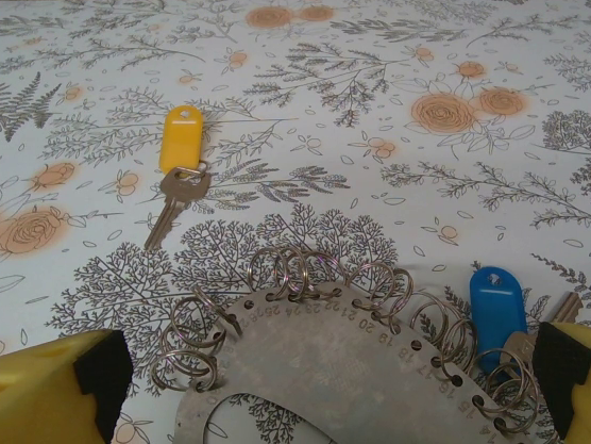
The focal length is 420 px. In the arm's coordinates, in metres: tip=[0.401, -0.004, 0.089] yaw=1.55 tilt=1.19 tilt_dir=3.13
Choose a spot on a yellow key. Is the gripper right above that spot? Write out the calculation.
Yellow key: pixel (181, 148)
Where the gripper would land: (337, 431)
Offset right in the picture ≈ -0.084 m
Offset up in the picture ≈ 0.141 m
Picture right, in the arm's axes = (cos(yaw), sin(yaw)) = (cos(1.55), sin(1.55)) = (0.021, 1.000)
Picture up, in the arm's axes = (-sin(yaw), cos(yaw)) = (-1.000, 0.021)
Move = offset right × picture right + offset up × picture up = -0.084 × (0.021, 1.000) + 0.141 × (-1.000, 0.021) = (-0.143, -0.081) m
Target = tip + move = (0.401, -0.004) + (-0.143, -0.081) = (0.258, -0.085) m
Distance to move = √((-0.143)² + (-0.081)²) = 0.164 m
Lined up (within 0.02 m)? 0.164 ≥ 0.02, so no
